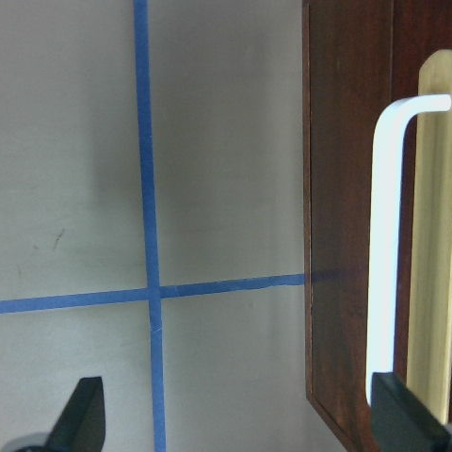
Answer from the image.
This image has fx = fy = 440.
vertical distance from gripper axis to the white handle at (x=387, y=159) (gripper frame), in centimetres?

up by 8.4

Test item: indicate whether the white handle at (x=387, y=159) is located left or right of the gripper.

right

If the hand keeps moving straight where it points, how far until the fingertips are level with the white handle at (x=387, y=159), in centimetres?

5.1

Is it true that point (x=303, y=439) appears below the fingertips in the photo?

yes

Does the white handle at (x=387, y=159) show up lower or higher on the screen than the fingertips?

higher

